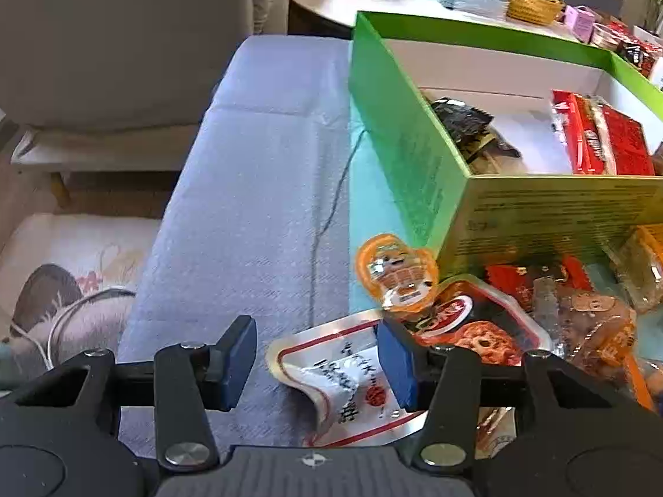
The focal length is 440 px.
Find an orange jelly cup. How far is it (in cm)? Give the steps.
Location: (396, 269)
Endpoints: (355, 258), (438, 294)
Size in the image = √((438 − 355)² + (294 − 258)²) = 90 px
True size ≈ 4.3 cm
Depth = focal length × true size / size in the image = 440 × 4.3 / 90 = 21.0 cm
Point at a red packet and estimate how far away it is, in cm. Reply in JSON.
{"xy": [606, 135], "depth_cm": 25.8}
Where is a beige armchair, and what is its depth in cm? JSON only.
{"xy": [99, 10], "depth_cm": 50.7}
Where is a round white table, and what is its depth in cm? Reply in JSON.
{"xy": [431, 4], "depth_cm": 92.2}
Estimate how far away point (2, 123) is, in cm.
108.7
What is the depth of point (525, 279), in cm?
20.2
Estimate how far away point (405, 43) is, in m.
0.329
